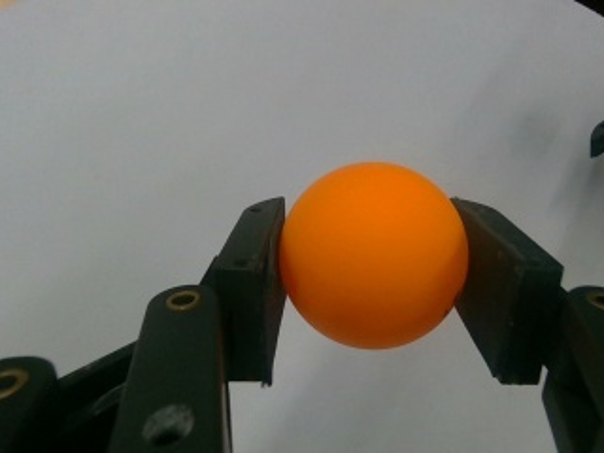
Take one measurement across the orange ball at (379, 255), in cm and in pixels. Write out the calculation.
True size ~ 4.1 cm
Endpoints: (280, 255), (467, 255)
Size in the image = 467 - 280 = 187 px
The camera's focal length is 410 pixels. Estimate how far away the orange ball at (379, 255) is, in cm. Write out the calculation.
Depth = focal length * true size / size in the image = 410 * 4.1 / 187 = 9.0 cm
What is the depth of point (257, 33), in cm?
30.1
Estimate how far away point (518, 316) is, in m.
0.075
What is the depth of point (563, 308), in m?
0.071
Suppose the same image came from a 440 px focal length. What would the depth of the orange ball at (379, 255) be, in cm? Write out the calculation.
Depth = focal length * true size / size in the image = 440 * 4.1 / 187 = 9.6 cm
